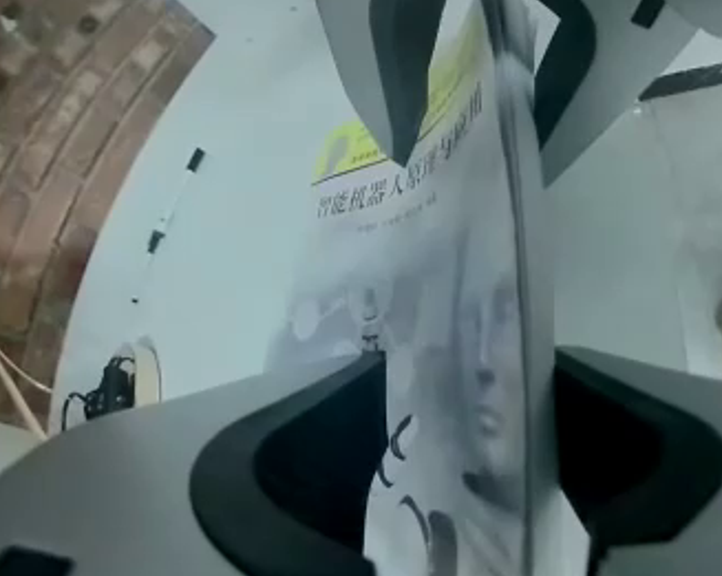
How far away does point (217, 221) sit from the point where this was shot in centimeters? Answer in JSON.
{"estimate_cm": 36.5}
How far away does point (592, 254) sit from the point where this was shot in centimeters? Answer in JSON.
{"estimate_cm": 11.0}
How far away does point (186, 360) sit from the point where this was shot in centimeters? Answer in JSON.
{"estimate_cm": 31.8}
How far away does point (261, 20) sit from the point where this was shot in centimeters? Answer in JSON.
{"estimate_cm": 46.6}
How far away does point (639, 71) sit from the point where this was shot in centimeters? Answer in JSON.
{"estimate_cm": 5.4}
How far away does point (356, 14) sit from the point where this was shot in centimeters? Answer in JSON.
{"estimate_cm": 7.4}
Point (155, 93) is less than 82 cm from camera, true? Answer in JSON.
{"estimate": true}
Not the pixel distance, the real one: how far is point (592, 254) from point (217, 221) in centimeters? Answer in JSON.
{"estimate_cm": 36.0}
